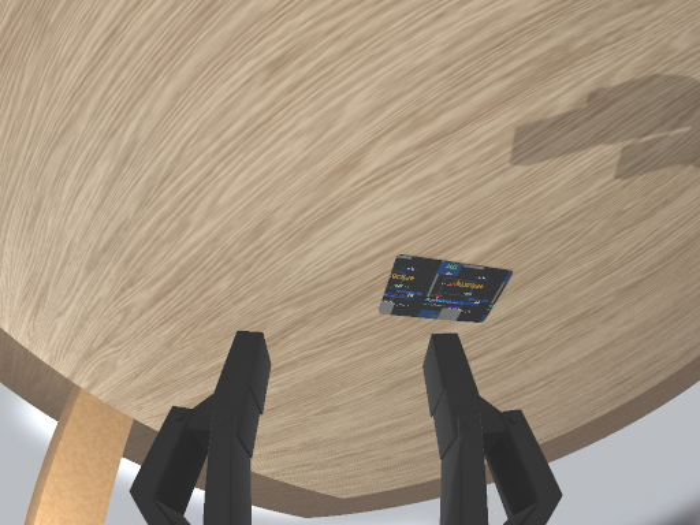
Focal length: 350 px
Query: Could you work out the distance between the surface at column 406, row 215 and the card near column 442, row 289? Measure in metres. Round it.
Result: My estimate is 0.07 m.
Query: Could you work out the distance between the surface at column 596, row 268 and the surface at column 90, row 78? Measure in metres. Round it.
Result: My estimate is 0.36 m.
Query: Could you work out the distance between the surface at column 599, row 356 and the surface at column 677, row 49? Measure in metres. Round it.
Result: My estimate is 0.31 m.
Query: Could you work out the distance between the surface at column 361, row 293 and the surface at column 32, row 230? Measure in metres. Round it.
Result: My estimate is 0.27 m.
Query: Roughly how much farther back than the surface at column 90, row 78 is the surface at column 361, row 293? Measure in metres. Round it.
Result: The surface at column 361, row 293 is farther by 0.10 m.
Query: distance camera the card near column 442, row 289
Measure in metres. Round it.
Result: Estimated at 0.23 m.
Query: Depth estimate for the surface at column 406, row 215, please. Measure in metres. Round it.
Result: About 0.19 m.
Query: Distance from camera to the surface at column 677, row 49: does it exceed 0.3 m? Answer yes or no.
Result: No.
